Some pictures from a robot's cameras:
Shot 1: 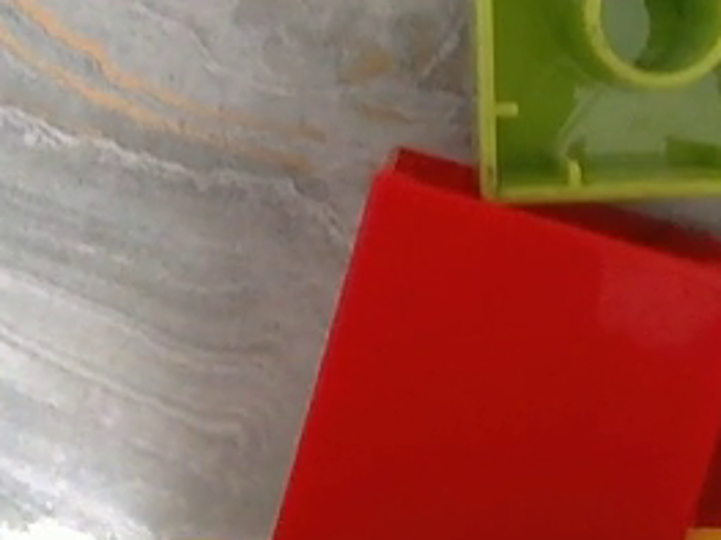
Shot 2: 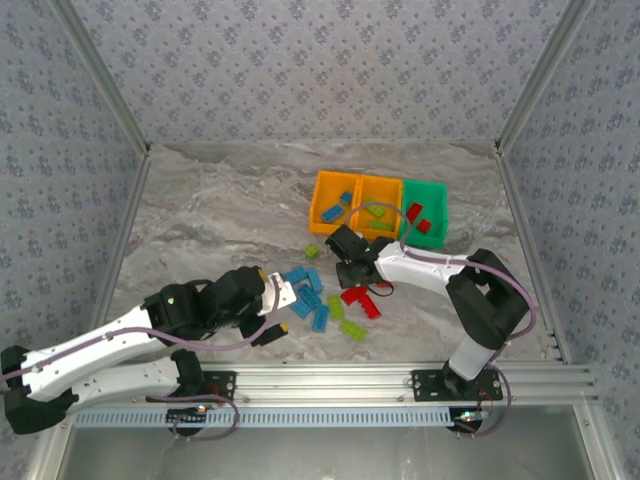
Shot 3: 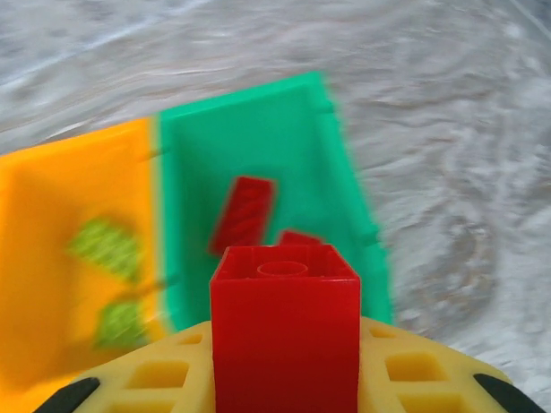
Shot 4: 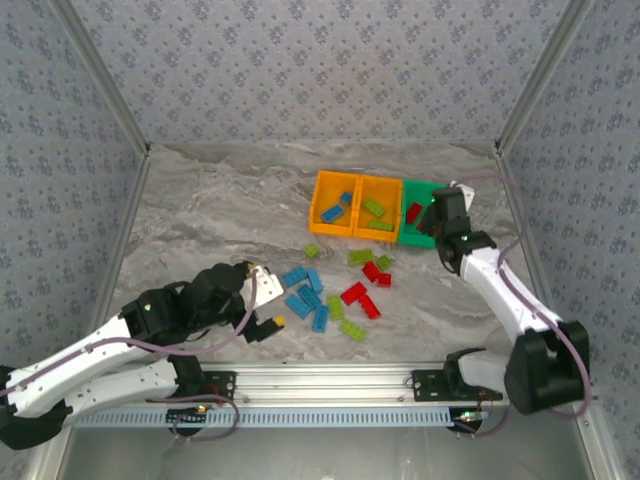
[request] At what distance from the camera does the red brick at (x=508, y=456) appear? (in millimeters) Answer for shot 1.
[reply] 85 mm
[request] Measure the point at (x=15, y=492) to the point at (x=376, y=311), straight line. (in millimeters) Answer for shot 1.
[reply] 58 mm
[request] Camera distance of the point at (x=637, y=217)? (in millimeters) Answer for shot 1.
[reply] 110 mm
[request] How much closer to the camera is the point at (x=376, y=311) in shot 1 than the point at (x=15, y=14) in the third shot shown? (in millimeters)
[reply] 299 mm
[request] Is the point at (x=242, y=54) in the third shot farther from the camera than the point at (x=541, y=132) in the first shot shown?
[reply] yes
